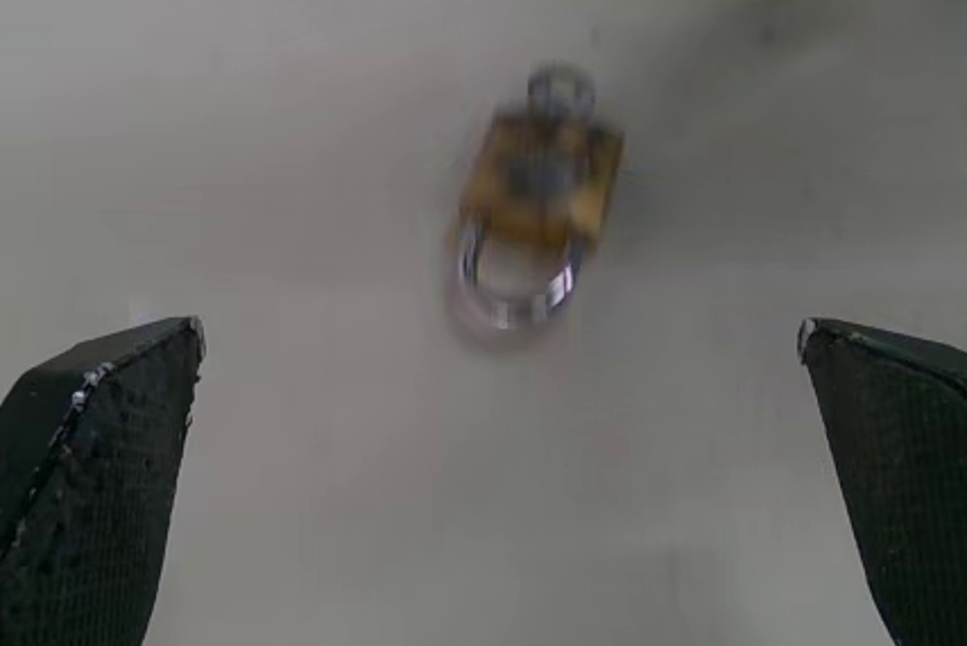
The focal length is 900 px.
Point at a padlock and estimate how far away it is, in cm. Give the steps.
Position in the image: (544, 180)
Edge pixels: (466, 178), (601, 227)
Size in the image = √((601 - 466)² + (227 - 178)²) = 144 px
Real size ≈ 2.3 cm
Distance from the camera = focal length × real size / size in the image = 900 × 2.3 / 144 = 14.4 cm
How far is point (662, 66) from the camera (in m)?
0.157
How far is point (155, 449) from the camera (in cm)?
8.3
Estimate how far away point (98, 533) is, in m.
0.071
